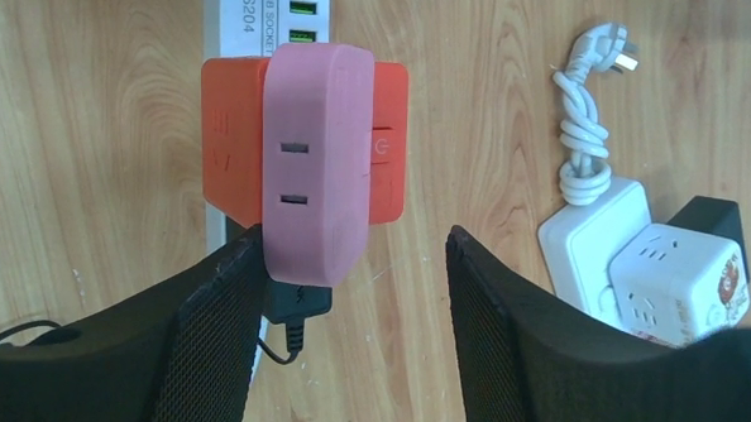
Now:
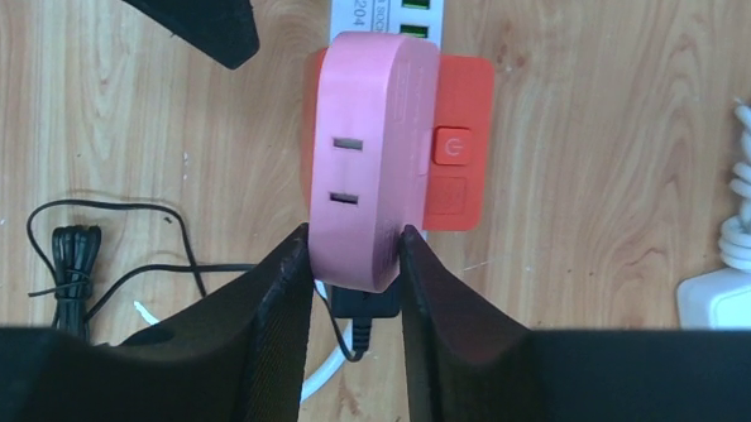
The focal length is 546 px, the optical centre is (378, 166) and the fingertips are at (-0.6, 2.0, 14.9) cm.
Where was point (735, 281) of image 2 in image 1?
[578, 216]
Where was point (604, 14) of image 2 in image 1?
[440, 20]
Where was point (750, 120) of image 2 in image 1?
[565, 84]
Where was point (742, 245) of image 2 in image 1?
[579, 188]
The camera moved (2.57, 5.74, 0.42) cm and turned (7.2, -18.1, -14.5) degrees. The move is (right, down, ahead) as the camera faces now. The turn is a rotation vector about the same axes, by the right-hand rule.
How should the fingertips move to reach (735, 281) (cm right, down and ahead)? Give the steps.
Same point in image 1: (578, 216)
Lens distortion: small
With the camera's turn undone = (578, 216) rotated by (-7.2, 18.1, 14.5) degrees = (781, 388)
Shift in y = 388 - 281 = 107 px
Pixels from centre = 388 - 166 = 222 px
Depth = (focal length * move down - pixels from centre * move ahead) / shift = (546 * 5.74 - 222 * 0.42) / 107 = (3134.04 - 93.24) / 107 = 3040.8 / 107 = 28.4 cm
Right of the camera ≈ 18.8 cm
Down from the camera ≈ 6.1 cm
Offset = (right, down, depth) - fingertips = (18.8, 6.1, 28.4) - (-0.6, 2.0, 14.9) = (19.4, 4.1, 13.5) cm
Would closing now pinch that exact spot? no
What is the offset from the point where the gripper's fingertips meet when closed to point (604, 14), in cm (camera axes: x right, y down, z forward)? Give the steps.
Same point in image 1: (440, 20)
Lens distortion: small
With the camera's turn undone = (440, 20) rotated by (-7.2, 18.1, 14.5) degrees = (652, 125)
Shift in y = 125 - 14 = 111 px
Pixels from centre = 125 - 166 = -41 px
Depth = (focal length * move down - pixels from centre * move ahead) / shift = (546 * 5.74 - (-41) * 0.42) / 111 = (3134.04 - (-17.22)) / 111 = 3151.26 / 111 = 28.4 cm
Right of the camera ≈ 11.9 cm
Down from the camera ≈ -8.0 cm
Offset = (right, down, depth) - fingertips = (11.9, -8.0, 28.4) - (-0.6, 2.0, 14.9) = (12.5, -10.0, 13.5) cm
Would closing now pinch that exact spot? no
